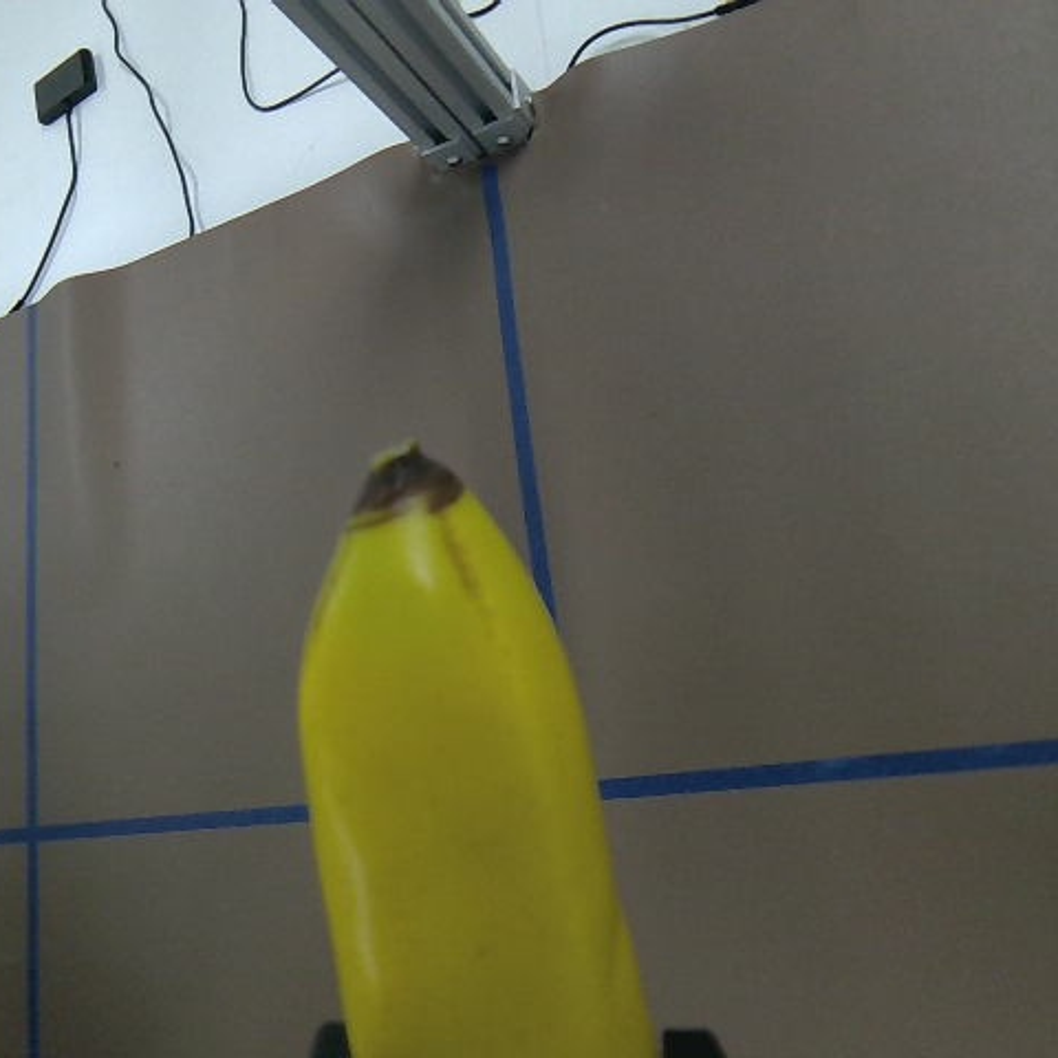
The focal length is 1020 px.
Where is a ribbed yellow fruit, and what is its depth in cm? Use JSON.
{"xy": [479, 931], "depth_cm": 11.7}
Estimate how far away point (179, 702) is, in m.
0.654
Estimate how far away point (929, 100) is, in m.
0.487
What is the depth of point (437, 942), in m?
0.119
